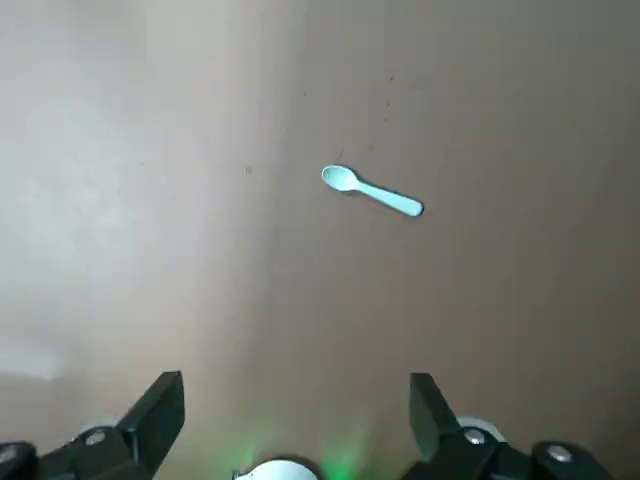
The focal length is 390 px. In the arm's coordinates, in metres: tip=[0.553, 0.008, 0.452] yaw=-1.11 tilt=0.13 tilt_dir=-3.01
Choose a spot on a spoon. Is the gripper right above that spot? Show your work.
Spoon: at (338, 177)
Spot straight below the gripper: (328, 208)
Gap right in the image ≈ 0.015 m
Gap up in the image ≈ 0.047 m
Image right, in the arm's axes = (cos(yaw), sin(yaw)) = (cos(-1.11), sin(-1.11)) = (0.445, -0.896)
Image up, in the arm's axes = (-sin(yaw), cos(yaw)) = (0.896, 0.445)
Move = gap right × image right + gap up × image up = 0.015 × (0.445, -0.896) + 0.047 × (0.896, 0.445) = (0.049, 0.007) m
Target = tip + move = (0.553, 0.008) + (0.049, 0.007) = (0.602, 0.015) m
Length of the move = √(0.049² + 0.007²) = 0.049 m
Lined up (within 0.02 m)? 0.049 ≥ 0.02, so no
